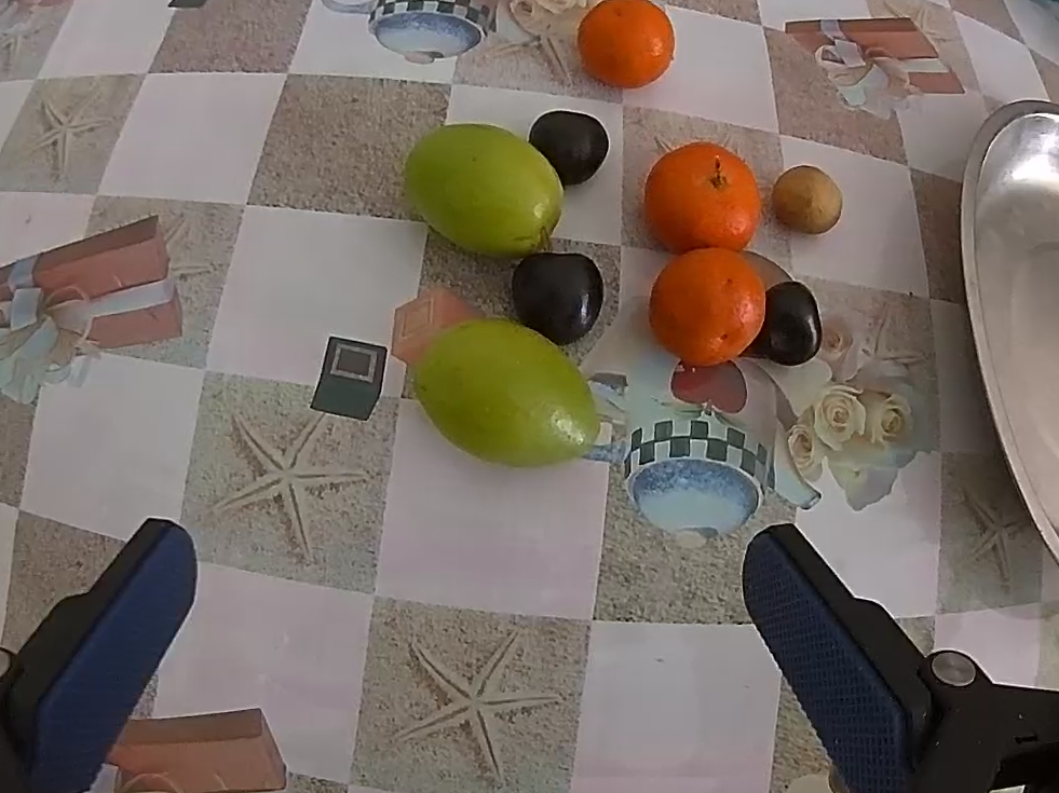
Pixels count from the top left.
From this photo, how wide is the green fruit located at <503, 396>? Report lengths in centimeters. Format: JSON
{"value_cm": 4.9}

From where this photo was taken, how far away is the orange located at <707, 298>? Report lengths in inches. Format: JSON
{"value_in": 7.2}

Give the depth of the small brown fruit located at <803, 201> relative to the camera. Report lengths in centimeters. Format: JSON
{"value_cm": 20.8}

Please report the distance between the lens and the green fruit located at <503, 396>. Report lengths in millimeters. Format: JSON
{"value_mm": 173}

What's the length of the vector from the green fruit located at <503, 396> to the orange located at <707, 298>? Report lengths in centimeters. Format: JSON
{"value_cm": 6.6}

